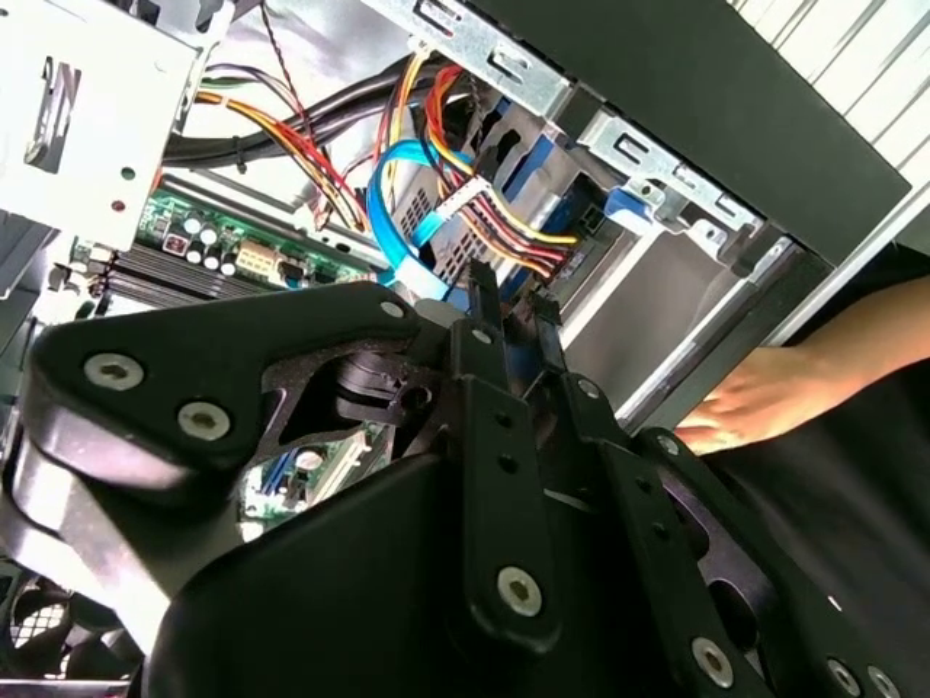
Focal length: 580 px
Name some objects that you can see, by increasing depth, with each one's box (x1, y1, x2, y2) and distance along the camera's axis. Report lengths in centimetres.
- multicolored wire bundle: [423, 65, 577, 278]; 18.8 cm
- multicolored wire bundle: [196, 90, 369, 231]; 23.8 cm
- multicolored wire bundle: [372, 49, 432, 199]; 24.5 cm
- black cable bundle: [163, 58, 445, 169]; 25.1 cm
- blue cable: [411, 211, 448, 249]; 27.5 cm
- green circuit board: [137, 190, 371, 286]; 30.3 cm
- black heat sink: [105, 243, 280, 308]; 31.8 cm
- black cooling fan: [0, 577, 142, 681]; 32.5 cm
- green circuit board: [240, 423, 389, 531]; 45.7 cm

